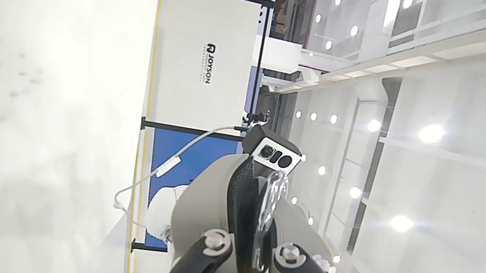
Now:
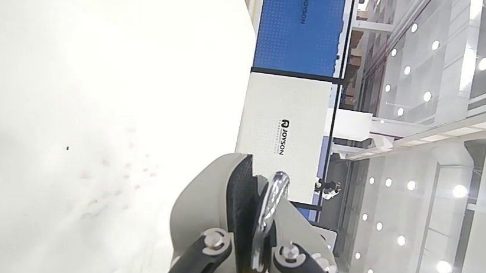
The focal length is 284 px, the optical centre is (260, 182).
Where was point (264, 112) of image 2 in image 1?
[187, 33]
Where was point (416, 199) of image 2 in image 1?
[336, 132]
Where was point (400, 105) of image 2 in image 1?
[329, 38]
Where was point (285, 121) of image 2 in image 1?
[211, 46]
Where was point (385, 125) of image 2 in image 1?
[314, 58]
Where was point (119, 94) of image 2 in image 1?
out of view
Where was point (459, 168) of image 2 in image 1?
[375, 104]
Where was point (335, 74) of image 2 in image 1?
out of view
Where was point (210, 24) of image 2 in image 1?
out of view
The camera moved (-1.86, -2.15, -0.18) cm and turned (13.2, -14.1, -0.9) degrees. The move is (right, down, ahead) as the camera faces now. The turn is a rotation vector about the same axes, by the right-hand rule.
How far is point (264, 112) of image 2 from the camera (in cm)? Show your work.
In image 1: (187, 33)
Lens distortion: small
With the camera's turn undone = (187, 33) rotated by (-13.2, 14.1, 0.9) degrees = (263, 111)
Parallax in x = 263 - 264 = -1 px, too small to triangulate
Depth ≈ 310.8 cm
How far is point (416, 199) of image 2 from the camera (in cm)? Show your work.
In image 1: (336, 132)
Lens distortion: small
With the camera's turn undone = (336, 132) rotated by (-13.2, 14.1, 0.9) degrees = (417, 198)
Parallax in x = 417 - 416 = 1 px, too small to triangulate
Depth ≈ 574.6 cm
